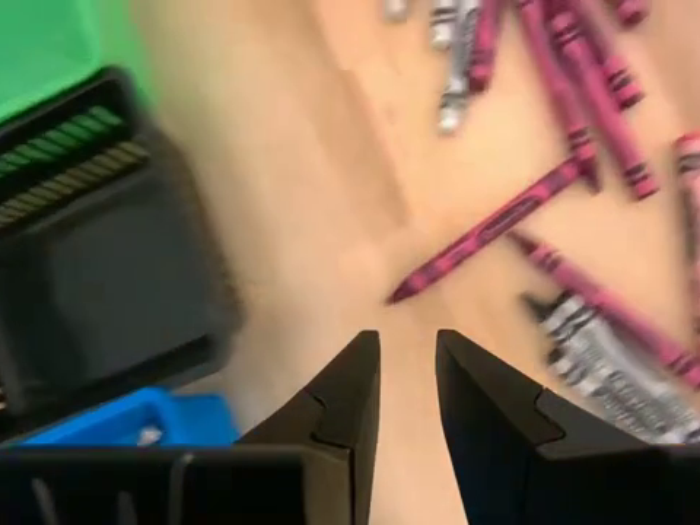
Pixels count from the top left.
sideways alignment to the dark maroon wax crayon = Right: 39 millimetres
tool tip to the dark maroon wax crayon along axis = 86 millimetres
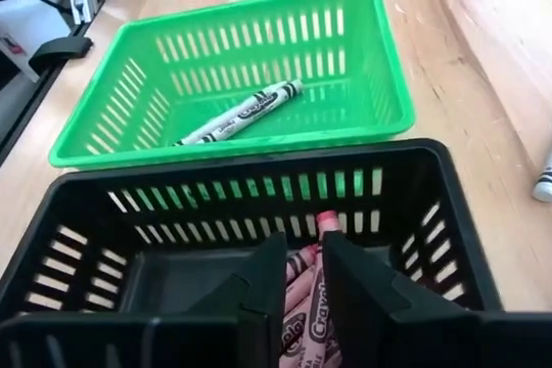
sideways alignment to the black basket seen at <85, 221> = Left: 94 millimetres
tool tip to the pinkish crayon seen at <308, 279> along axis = 16 millimetres
